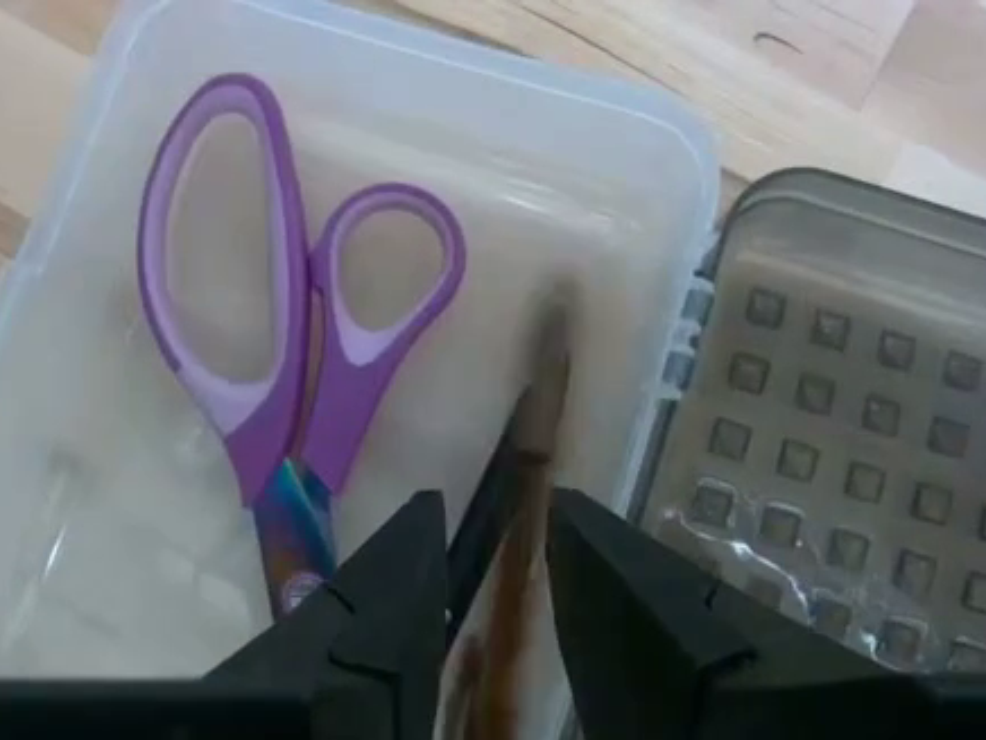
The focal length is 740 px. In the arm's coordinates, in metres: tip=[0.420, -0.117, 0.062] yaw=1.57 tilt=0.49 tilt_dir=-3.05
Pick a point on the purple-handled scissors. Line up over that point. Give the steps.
Purple-handled scissors: at (292, 467)
Spot straight below the gripper: (496, 520)
Gap right in the image ~ -0.046 m
Gap up in the image ~ 0.012 m
Image right, in the arm's axes = (cos(yaw), sin(yaw)) = (cos(1.57), sin(1.57)) = (0.001, 1.000)
Image up, in the arm's axes = (-sin(yaw), cos(yaw)) = (-1.000, 0.001)
Move = gap right * image right + gap up * image up = -0.046 * (0.001, 1.000) + 0.012 * (-1.000, 0.001) = (-0.012, -0.046) m
Target = tip + move = (0.420, -0.117) + (-0.012, -0.046) = (0.408, -0.163) m
Distance to move = sqrt((-0.012)**2 + (-0.046)**2) = 0.048 m
Lined up before the move (within 0.02 m)? 0.048 >= 0.02, so no
